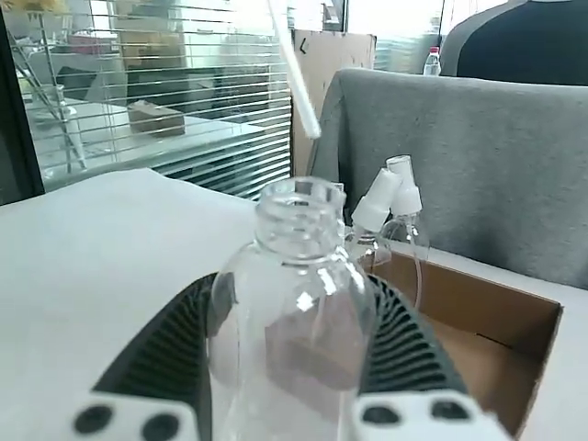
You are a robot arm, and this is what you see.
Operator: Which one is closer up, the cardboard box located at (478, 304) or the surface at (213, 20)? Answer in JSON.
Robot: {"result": "cardboard box located at (478, 304)"}
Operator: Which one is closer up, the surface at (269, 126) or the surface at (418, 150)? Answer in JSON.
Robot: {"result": "surface at (418, 150)"}
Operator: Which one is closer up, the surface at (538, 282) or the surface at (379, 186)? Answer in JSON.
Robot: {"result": "surface at (379, 186)"}
